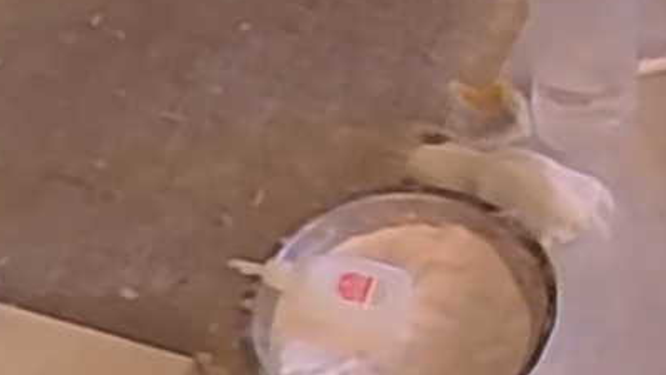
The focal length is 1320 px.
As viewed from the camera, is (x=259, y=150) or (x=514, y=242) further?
(x=259, y=150)

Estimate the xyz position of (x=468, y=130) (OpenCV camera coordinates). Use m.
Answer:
(0.086, -0.036, 0.839)

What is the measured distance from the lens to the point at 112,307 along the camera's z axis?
0.81m

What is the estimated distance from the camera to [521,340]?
71.3 cm

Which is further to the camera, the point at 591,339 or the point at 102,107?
the point at 102,107

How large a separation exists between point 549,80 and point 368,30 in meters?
0.18

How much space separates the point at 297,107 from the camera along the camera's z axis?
913 mm

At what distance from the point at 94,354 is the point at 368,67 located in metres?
0.29

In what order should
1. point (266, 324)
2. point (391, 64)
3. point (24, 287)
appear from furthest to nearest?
1. point (391, 64)
2. point (24, 287)
3. point (266, 324)

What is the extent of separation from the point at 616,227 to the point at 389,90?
21.2 cm

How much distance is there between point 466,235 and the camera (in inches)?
29.50

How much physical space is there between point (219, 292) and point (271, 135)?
137mm

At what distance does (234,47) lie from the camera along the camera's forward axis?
0.96 m

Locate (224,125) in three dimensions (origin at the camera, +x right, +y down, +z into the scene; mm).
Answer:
(-73, -42, 907)

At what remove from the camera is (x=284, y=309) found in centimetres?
71.9

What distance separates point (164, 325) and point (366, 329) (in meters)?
0.14

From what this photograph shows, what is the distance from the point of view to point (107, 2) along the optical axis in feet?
3.35

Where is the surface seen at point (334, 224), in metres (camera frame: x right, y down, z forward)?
(0.001, 0.021, 0.760)

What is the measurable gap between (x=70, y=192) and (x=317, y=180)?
0.16 m

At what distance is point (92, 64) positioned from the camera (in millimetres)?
978

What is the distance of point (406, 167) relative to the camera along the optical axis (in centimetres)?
82.9

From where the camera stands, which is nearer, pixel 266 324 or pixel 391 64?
pixel 266 324

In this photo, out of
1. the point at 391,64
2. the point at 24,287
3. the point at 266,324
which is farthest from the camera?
the point at 391,64
